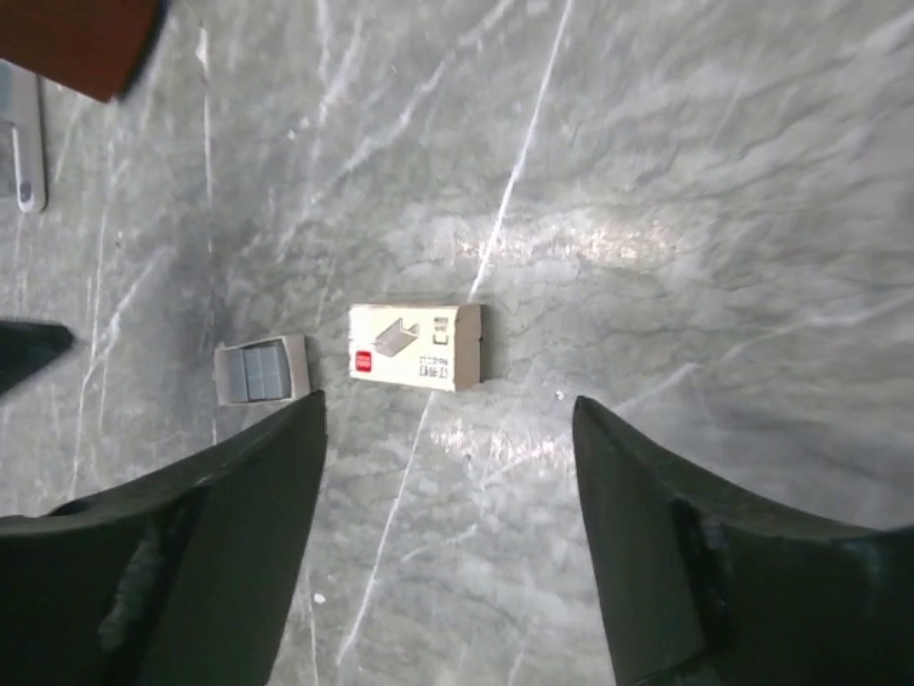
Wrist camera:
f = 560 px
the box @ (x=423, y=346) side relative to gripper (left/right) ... left
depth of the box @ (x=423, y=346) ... 21 centimeters
